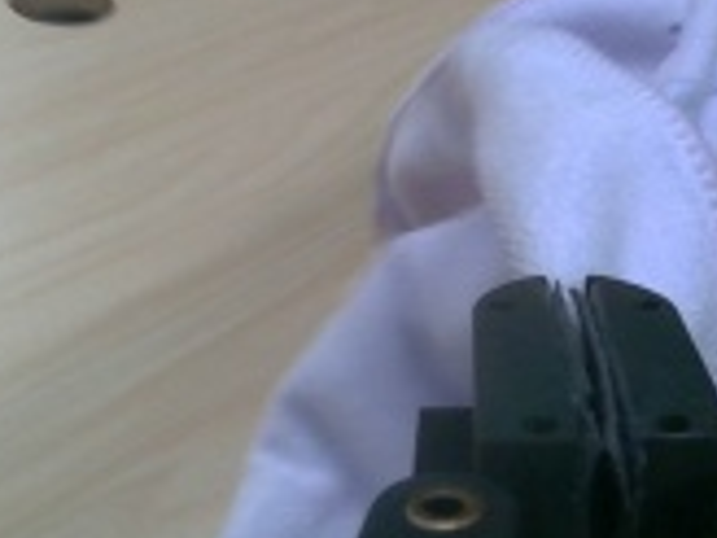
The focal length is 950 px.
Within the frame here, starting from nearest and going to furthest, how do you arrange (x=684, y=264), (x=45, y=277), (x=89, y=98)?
(x=684, y=264)
(x=45, y=277)
(x=89, y=98)

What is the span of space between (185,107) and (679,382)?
0.390 m

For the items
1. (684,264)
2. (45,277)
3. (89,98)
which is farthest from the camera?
(89,98)

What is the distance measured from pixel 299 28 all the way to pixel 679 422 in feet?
1.542

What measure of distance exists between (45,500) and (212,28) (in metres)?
0.293

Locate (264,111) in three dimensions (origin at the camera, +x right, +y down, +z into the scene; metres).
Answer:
(-0.042, -0.073, 0.454)

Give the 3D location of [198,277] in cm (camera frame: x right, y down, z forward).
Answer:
(-5.8, 0.3, 36.3)

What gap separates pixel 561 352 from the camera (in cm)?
8.8

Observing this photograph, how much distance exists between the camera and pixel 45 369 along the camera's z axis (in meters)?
0.320

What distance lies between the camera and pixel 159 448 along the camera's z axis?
302mm

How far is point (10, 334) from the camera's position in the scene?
330 millimetres

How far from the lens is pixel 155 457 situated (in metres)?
0.300

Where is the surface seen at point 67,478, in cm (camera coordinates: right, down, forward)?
(-8.4, 6.2, 29.0)

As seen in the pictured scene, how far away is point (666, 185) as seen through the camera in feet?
0.415

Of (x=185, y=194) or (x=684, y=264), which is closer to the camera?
(x=684, y=264)

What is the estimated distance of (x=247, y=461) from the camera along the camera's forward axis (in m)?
0.300

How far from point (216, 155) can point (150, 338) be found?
0.114 meters

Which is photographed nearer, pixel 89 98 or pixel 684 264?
pixel 684 264

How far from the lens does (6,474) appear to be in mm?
288

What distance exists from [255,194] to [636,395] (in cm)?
33.5

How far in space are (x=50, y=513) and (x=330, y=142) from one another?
0.219 metres

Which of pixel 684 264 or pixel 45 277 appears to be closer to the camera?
pixel 684 264

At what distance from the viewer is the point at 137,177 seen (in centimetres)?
40.3
